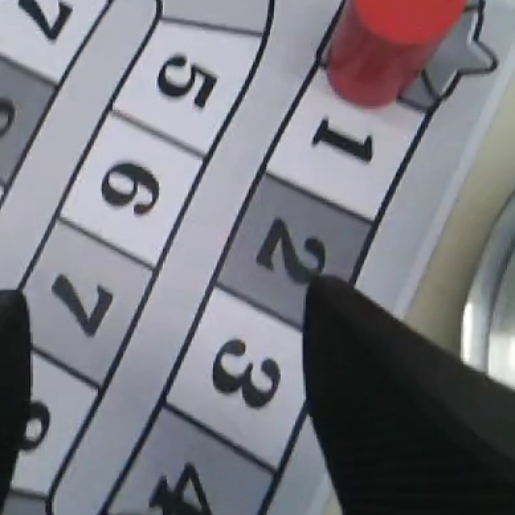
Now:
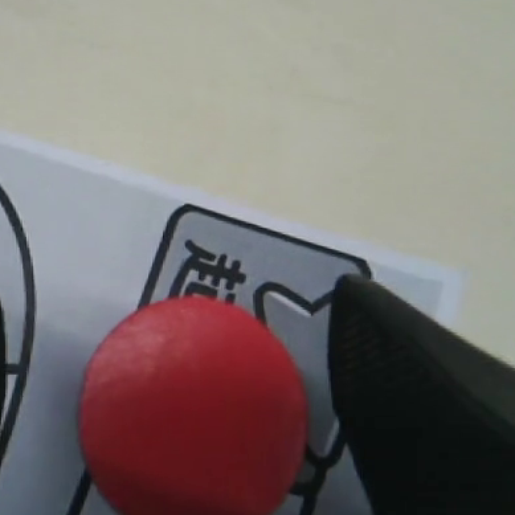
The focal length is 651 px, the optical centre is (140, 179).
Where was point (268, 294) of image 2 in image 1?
hidden
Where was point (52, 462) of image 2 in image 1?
[282, 82]
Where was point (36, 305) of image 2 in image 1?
[276, 0]
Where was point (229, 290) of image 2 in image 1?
hidden
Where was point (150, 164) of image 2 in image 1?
out of view
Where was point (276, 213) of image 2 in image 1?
out of view
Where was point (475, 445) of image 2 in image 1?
on the gripper
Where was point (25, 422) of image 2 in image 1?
[267, 61]
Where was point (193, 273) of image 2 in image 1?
out of view
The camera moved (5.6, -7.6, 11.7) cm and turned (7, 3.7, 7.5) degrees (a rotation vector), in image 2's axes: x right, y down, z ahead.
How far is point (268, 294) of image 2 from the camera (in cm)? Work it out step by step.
Same point in image 1: hidden, so can't triangulate
Estimated depth: about 15.5 cm
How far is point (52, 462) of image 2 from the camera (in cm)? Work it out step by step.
Same point in image 1: (282, 82)
Lens distortion: small
Without the rotation = (282, 82) rotated by (-7, -3.7, -7.5) degrees = (229, 148)
Parallax in y = 148 - 462 = -314 px
Pixels from centre = 148 - 179 = -31 px
Depth = (focal length * move down - pixels from centre * move ahead) / parallax = (651 * (-7.6) - (-31) * 11.7) / (-314) = (-4947.6 - (-362.7)) / (-314) = -4584.9 / (-314) = 14.6 cm
